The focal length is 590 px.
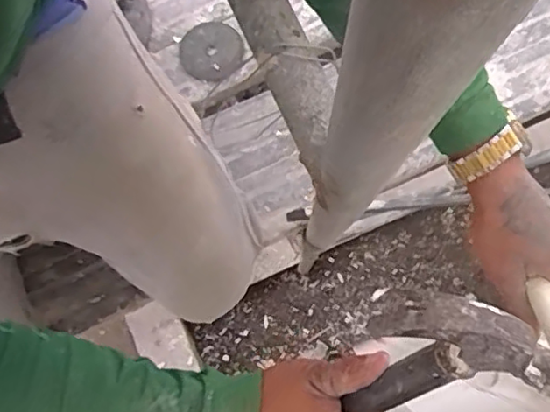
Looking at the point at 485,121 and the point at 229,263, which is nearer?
the point at 485,121

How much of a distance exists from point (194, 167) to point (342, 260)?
73.84 inches

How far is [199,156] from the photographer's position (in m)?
0.651

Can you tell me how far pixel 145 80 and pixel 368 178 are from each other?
39.9cm

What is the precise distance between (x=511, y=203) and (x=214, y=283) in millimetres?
379

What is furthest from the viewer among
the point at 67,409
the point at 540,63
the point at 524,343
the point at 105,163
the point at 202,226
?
the point at 540,63

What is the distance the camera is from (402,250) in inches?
95.09

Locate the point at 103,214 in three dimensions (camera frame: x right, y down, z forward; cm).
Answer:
(-17.2, 0.8, 61.8)

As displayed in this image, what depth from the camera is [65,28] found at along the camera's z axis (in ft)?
1.833

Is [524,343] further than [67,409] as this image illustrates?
No

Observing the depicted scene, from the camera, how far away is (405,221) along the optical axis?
94.40 inches

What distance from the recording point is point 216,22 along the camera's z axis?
902 millimetres

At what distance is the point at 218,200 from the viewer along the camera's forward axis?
669 mm

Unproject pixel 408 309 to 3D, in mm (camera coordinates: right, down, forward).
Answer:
(78, 60, 340)

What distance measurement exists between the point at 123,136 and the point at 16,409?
272mm

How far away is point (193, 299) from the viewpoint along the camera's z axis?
71.2 centimetres

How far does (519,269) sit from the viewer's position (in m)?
0.451

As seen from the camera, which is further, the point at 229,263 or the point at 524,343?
the point at 229,263

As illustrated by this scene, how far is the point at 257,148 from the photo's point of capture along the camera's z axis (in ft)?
2.839

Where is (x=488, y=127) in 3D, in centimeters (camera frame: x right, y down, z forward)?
(16.4, -6.1, 44.1)

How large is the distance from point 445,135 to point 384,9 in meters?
0.348

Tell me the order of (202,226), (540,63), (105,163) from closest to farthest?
(105,163)
(202,226)
(540,63)

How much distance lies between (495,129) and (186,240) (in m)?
0.358
